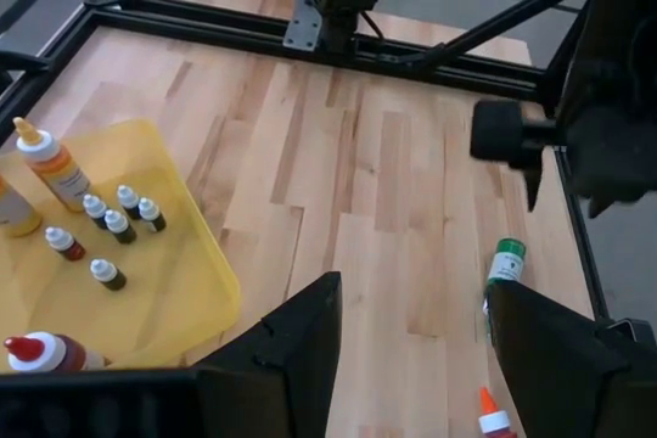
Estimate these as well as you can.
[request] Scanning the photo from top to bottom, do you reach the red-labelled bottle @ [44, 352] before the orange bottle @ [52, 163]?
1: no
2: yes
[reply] 1
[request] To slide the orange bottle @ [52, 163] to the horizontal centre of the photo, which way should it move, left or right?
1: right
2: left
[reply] 1
